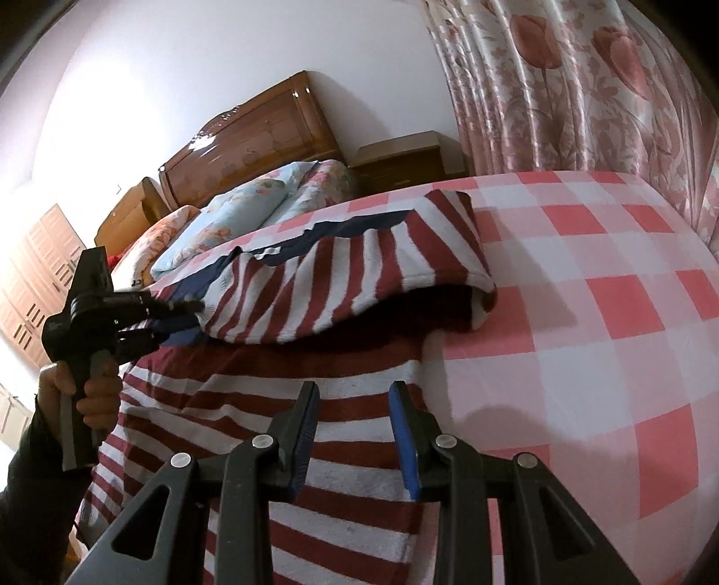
Could you estimate how far the point at (402, 80) is from the camera?
[a] 1.095 m
[b] 1.665 m
a
Going by depth from the camera, is the point at (140, 229) the nearer one relative to the striped sweater located at (344, 475)?
[a] No
[b] Yes
a
How far away does the point at (257, 103) sit from the point where this was shot?
[a] 1.255 m
[b] 4.912 m
[c] 2.483 m
a
How far from the camera would you say the point at (525, 338) is?
[a] 0.146 m
[b] 0.240 m
a
